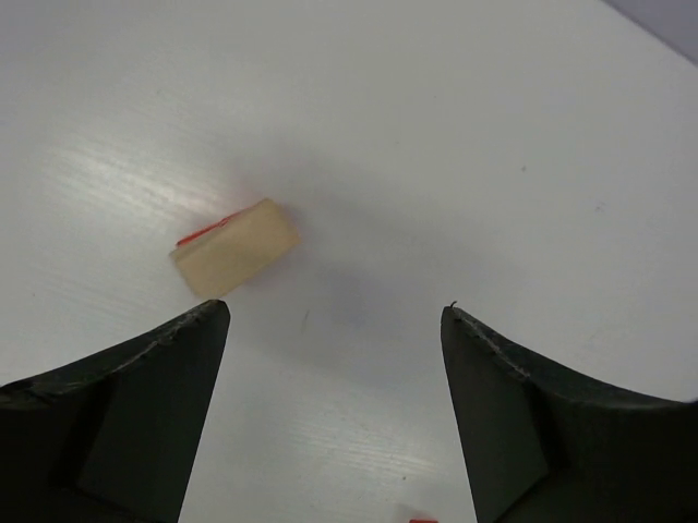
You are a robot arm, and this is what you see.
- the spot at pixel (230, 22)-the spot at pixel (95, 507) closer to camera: spot at pixel (95, 507)
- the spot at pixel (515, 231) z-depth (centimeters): 35
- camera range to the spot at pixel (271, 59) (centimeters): 29
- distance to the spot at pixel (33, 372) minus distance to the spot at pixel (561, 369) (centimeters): 19
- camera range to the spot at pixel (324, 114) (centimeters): 30
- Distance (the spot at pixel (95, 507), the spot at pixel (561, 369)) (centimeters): 9
